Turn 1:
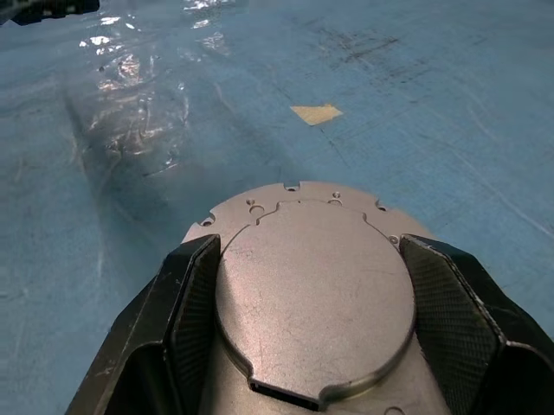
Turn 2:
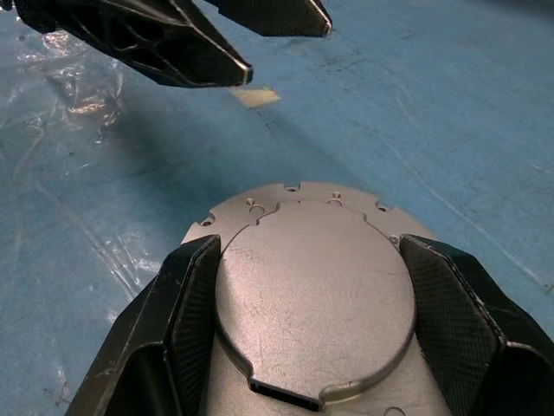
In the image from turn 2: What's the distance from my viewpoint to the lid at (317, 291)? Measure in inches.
3.5 inches.
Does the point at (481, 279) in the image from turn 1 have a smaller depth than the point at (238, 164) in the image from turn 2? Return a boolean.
True
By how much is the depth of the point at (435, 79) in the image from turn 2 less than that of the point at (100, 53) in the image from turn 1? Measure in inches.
3.6 inches.
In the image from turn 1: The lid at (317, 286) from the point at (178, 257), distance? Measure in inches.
1.4 inches.
